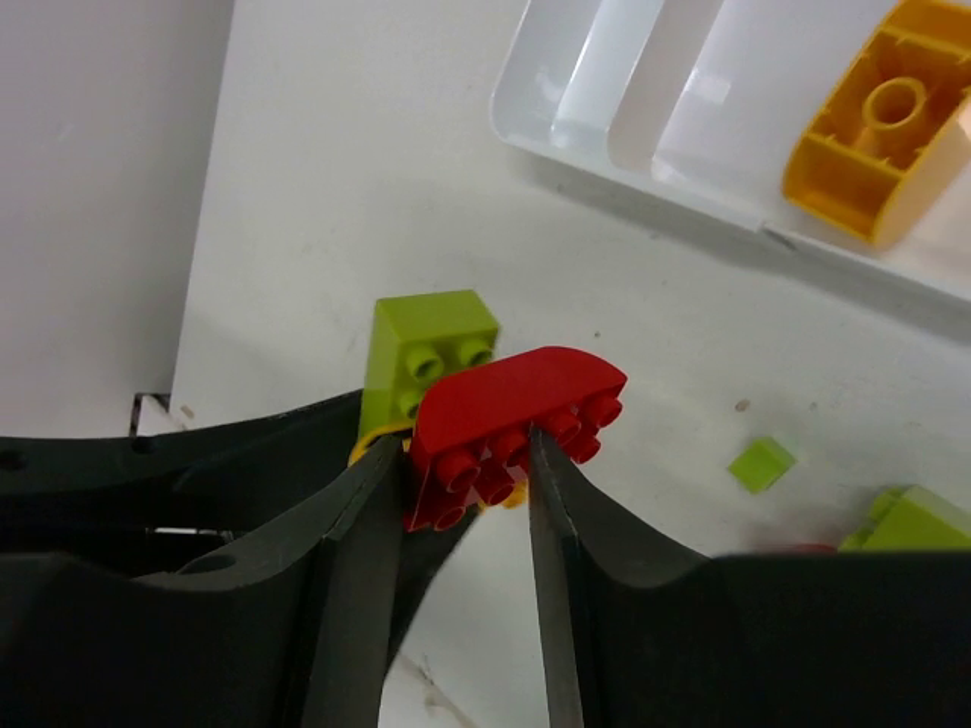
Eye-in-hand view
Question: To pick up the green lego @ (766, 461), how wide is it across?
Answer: 1.8cm

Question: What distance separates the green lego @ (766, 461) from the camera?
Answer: 20.5cm

